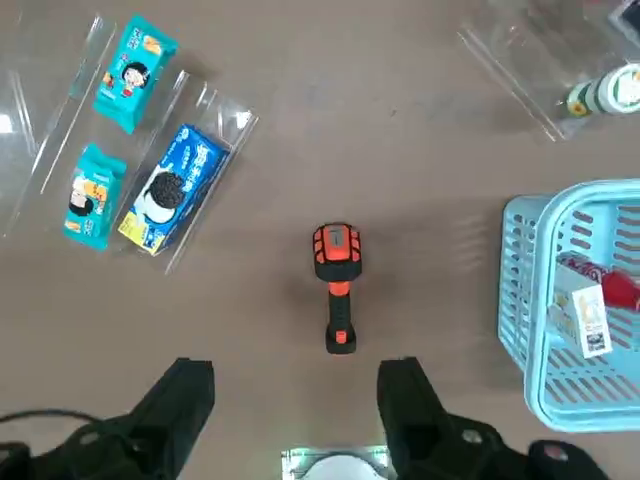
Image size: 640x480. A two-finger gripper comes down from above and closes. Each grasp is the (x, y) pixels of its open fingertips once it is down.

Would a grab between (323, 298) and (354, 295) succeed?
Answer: Yes

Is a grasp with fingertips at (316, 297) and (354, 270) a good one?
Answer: No

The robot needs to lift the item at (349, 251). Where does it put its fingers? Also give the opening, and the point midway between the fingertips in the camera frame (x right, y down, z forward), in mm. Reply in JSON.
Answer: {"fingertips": [[322, 291], [354, 290]], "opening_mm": 49, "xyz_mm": [24, 72, 595]}

